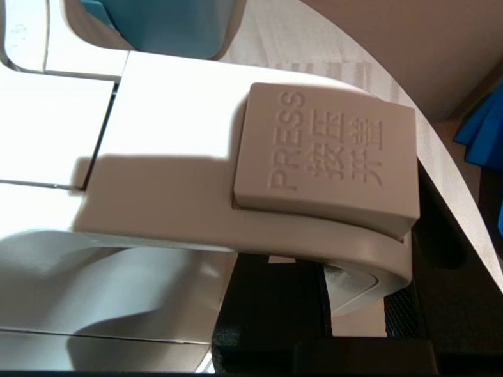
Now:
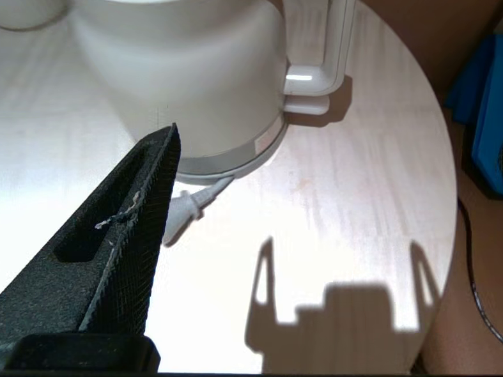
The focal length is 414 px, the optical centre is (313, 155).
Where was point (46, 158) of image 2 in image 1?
out of view
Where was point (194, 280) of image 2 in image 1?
out of view
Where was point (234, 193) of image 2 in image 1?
out of view
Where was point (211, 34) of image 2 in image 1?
out of view
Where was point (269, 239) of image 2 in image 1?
out of view
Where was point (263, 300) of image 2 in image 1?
out of view
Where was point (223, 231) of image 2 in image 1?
out of view
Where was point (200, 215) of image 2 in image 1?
out of view
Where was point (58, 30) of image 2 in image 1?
out of view
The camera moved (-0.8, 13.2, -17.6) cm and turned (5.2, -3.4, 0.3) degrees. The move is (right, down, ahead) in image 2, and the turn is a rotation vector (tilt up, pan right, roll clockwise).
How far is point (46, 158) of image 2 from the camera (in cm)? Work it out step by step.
In image 1: out of view, so can't triangulate
Depth: about 33.6 cm
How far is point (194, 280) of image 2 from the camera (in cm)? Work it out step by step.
In image 1: out of view, so can't triangulate
Depth: about 30.3 cm
